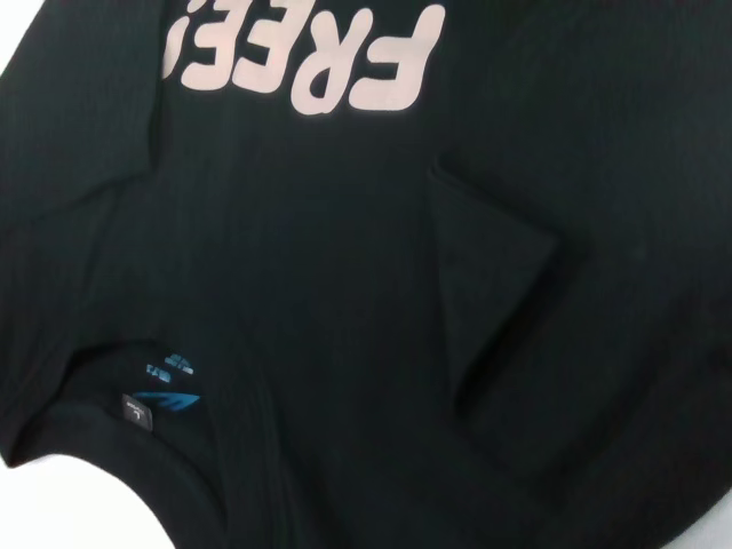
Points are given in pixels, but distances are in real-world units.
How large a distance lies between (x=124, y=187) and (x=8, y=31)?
0.711 feet

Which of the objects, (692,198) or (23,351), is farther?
(23,351)

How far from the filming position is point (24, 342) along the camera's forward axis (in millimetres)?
376

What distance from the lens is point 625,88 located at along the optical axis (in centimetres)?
23.4

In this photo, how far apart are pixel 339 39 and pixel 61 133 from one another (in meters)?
0.197

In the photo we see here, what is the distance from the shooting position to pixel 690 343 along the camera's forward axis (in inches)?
8.02

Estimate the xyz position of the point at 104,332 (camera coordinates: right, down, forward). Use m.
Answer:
(-0.132, 0.028, 0.343)

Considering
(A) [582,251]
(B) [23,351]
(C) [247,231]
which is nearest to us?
(A) [582,251]

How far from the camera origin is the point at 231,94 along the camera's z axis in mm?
344

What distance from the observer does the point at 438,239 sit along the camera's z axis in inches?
10.09

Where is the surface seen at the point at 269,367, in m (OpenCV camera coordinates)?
(-0.043, 0.038, 0.285)

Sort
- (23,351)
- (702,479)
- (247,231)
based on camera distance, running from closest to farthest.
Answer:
(702,479)
(247,231)
(23,351)

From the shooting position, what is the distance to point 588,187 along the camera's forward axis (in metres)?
0.232

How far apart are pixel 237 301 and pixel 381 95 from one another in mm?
108

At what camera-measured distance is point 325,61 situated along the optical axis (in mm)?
315

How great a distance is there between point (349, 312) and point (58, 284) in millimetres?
189

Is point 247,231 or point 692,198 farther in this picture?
point 247,231

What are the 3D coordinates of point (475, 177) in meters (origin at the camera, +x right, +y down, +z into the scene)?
(0.038, -0.036, 0.256)

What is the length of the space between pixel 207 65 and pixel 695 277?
0.859 ft

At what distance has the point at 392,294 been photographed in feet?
0.860

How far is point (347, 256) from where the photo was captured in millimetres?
279

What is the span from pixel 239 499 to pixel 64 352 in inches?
5.53

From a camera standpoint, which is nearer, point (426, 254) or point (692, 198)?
point (692, 198)
